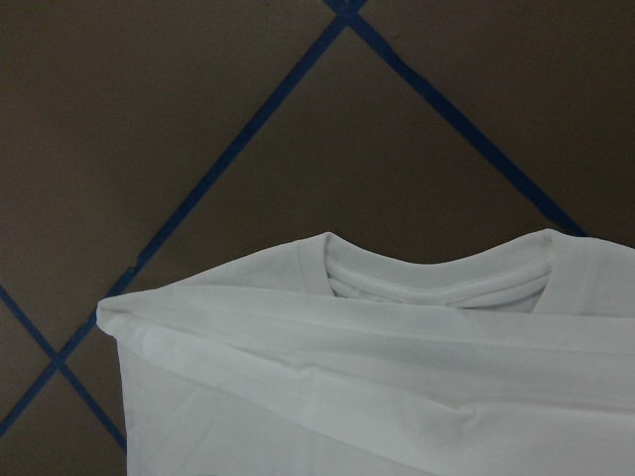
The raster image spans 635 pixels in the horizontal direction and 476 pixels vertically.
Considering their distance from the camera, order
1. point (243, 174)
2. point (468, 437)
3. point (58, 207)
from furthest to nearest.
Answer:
point (58, 207), point (243, 174), point (468, 437)

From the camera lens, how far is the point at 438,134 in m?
0.309

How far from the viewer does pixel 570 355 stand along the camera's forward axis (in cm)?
28.6

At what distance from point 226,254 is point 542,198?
0.229 meters

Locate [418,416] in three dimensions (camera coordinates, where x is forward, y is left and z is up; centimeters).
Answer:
(32.0, -6.9, -12.5)

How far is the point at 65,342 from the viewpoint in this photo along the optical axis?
1.363 feet

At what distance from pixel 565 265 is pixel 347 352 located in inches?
6.10

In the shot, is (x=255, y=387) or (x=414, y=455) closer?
(x=414, y=455)

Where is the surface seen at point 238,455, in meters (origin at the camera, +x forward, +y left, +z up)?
(0.368, 0.064, -0.176)

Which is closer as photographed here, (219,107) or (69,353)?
(219,107)

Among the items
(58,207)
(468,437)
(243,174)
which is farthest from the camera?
(58,207)

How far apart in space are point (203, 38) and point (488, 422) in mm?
346

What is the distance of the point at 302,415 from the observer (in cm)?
34.8

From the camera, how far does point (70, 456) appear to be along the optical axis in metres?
0.426

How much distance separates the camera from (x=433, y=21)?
0.995ft

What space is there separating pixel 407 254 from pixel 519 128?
0.109 m

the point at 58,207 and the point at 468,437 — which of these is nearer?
the point at 468,437

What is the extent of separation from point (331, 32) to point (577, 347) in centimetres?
26.5

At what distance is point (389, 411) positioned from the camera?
0.326 m

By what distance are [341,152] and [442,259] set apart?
10.3 cm

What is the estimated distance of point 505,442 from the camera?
30.5cm

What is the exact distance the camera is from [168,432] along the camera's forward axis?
0.387 metres

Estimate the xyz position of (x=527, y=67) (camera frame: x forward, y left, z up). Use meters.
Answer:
(0.290, -0.132, 0.107)
